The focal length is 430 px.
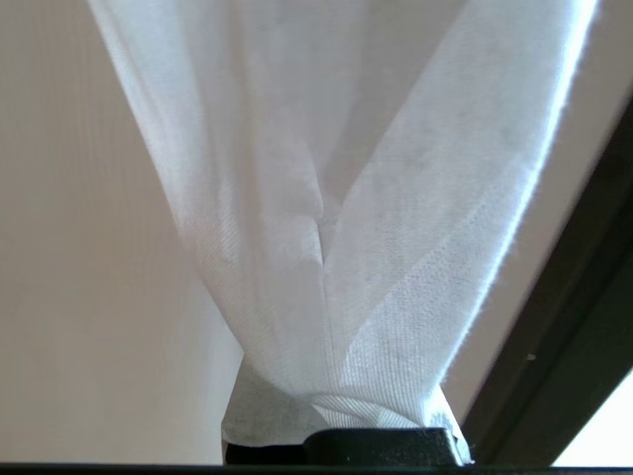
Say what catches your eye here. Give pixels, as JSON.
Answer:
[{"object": "white sheer", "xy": [384, 198]}]

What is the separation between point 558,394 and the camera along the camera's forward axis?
0.384m

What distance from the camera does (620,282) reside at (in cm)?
31.0

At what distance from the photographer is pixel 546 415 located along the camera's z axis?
15.84 inches

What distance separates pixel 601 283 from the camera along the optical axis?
0.309 metres

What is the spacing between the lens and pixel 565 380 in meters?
0.373

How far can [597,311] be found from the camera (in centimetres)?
32.7

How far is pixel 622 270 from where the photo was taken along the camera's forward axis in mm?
304

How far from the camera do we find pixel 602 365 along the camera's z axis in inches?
14.04
